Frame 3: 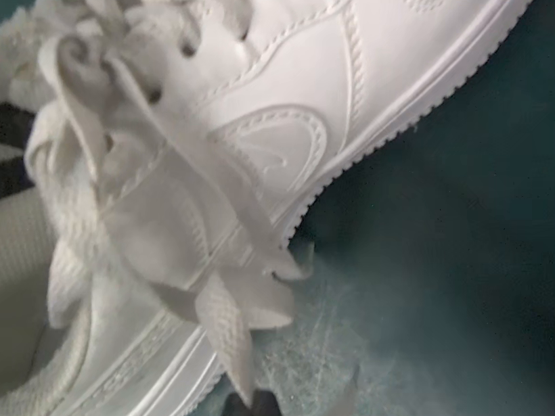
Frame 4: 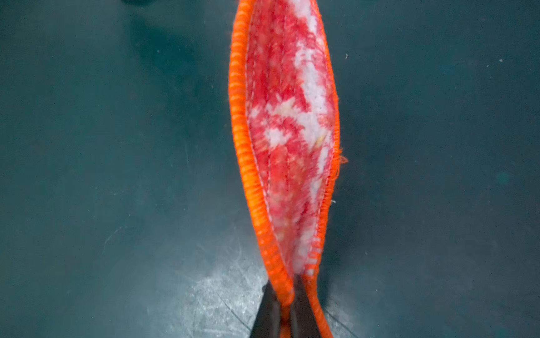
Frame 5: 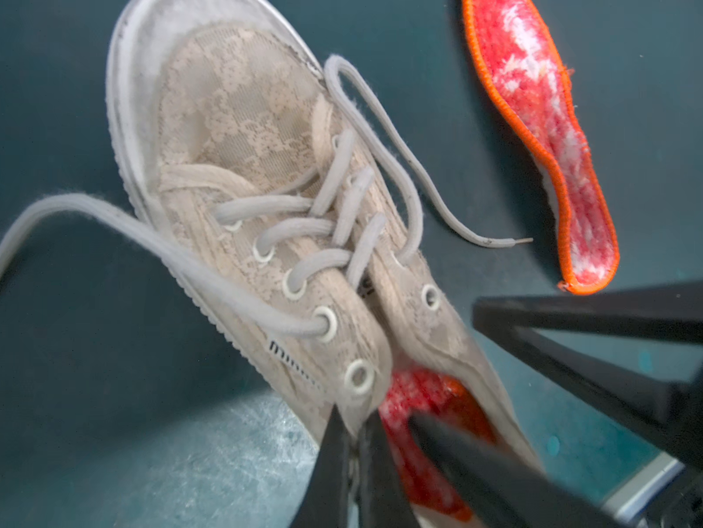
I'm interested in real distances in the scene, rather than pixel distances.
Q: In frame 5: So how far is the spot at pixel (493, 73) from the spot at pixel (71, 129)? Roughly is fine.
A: 234 millimeters
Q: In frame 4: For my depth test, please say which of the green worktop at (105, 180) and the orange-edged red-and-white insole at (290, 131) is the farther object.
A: The green worktop
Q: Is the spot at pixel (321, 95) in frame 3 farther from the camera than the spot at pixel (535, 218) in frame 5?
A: Nope
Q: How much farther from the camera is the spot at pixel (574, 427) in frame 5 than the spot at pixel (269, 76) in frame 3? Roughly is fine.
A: 96 millimeters
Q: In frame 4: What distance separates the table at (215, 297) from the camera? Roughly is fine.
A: 178 millimeters
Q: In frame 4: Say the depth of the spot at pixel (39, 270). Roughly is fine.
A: 205 millimeters
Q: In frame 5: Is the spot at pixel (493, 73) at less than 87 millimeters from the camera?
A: Nope
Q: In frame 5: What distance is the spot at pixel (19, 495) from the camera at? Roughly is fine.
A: 116 millimeters
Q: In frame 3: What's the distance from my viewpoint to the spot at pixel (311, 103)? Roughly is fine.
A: 117 millimeters
